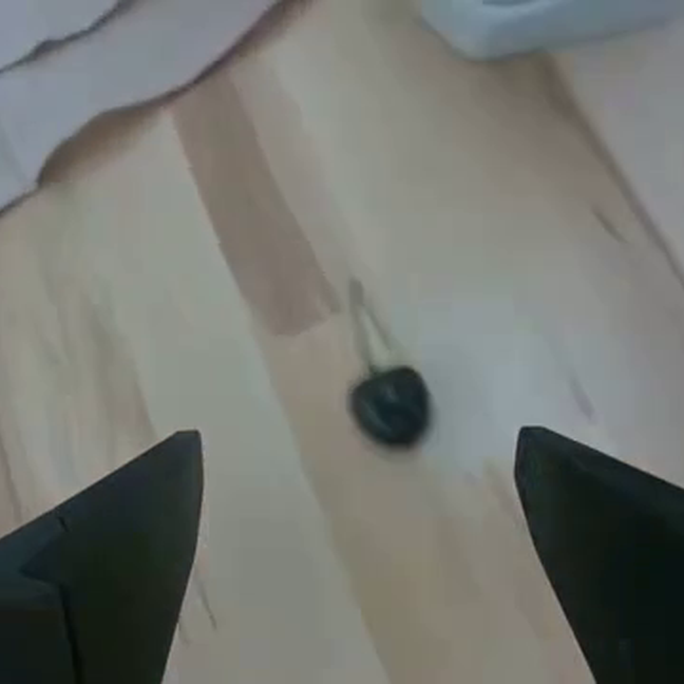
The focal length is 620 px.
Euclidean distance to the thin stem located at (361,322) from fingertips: 10.5cm
